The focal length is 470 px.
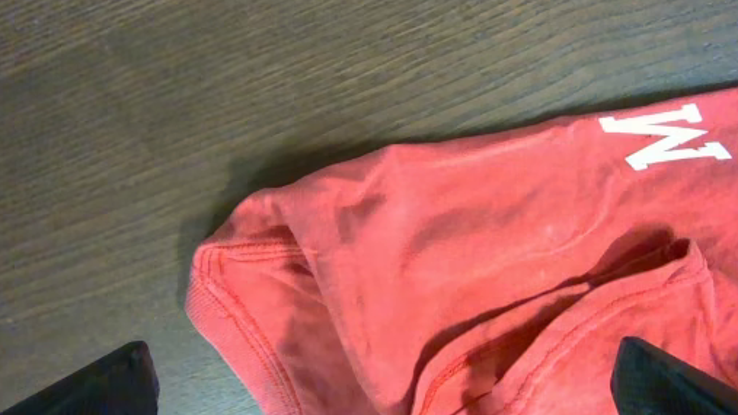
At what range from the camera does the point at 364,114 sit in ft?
0.670

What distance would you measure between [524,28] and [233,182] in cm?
14.2

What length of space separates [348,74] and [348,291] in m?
0.091

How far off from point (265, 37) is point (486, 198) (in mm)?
116

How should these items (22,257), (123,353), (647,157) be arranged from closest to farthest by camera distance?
(123,353)
(647,157)
(22,257)

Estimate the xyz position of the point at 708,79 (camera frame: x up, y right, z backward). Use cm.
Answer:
(5.6, 14.8, -19.7)

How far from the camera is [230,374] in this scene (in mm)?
232

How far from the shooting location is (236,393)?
9.21 inches

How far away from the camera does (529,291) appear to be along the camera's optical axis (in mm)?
205

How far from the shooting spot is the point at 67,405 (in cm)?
7.2

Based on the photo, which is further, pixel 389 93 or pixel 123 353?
pixel 389 93

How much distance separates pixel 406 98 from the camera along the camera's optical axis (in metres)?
0.202

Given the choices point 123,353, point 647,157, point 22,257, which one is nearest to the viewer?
point 123,353

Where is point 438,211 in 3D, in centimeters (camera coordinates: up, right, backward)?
(-0.2, 3.0, -20.4)

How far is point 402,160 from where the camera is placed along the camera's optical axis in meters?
0.197

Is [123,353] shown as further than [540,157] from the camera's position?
No

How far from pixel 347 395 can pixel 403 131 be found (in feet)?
0.410

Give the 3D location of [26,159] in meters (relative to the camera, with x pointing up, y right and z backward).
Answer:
(0.021, -0.151, -0.213)

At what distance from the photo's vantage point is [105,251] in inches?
8.69

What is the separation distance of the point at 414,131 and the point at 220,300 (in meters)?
0.114

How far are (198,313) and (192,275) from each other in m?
0.019

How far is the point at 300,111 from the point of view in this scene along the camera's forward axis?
0.672 feet
